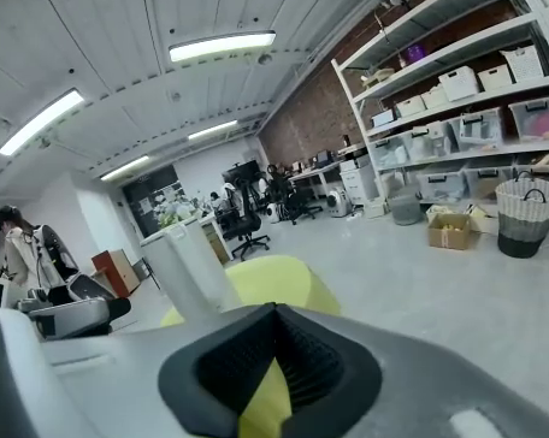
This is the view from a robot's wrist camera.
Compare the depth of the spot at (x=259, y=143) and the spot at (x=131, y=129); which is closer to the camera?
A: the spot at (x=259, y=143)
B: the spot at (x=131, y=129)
B: the spot at (x=131, y=129)
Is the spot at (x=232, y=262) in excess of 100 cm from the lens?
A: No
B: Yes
B: Yes
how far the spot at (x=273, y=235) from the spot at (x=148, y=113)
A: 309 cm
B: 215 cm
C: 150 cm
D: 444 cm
A: 309 cm
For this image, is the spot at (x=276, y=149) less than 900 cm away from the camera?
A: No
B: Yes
B: Yes
